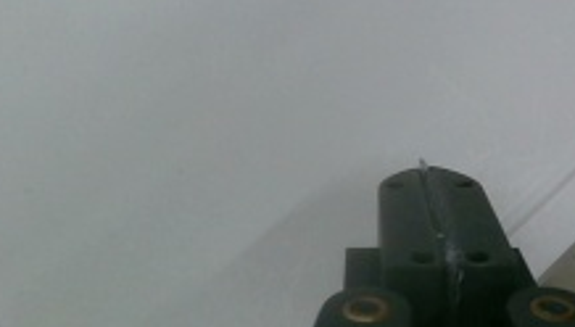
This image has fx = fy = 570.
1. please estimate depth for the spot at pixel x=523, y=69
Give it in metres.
The spot at pixel x=523, y=69 is at a depth of 0.121 m.
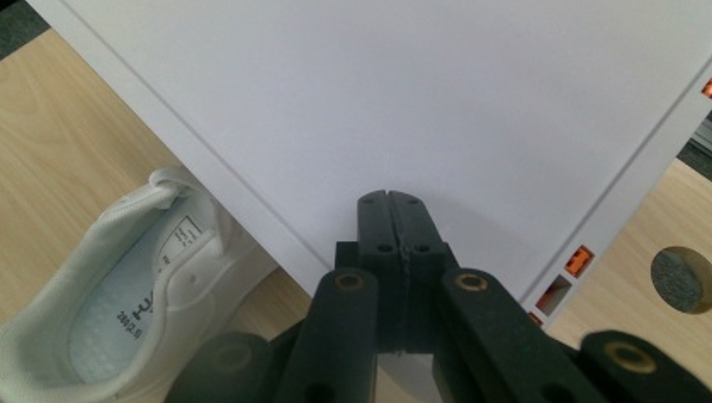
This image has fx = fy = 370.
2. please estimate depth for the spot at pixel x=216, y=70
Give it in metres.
The spot at pixel x=216, y=70 is at a depth of 0.133 m.
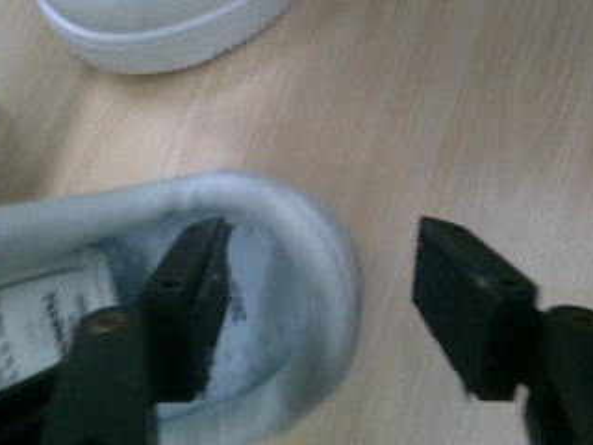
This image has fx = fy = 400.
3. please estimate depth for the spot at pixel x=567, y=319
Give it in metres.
The spot at pixel x=567, y=319 is at a depth of 0.070 m.
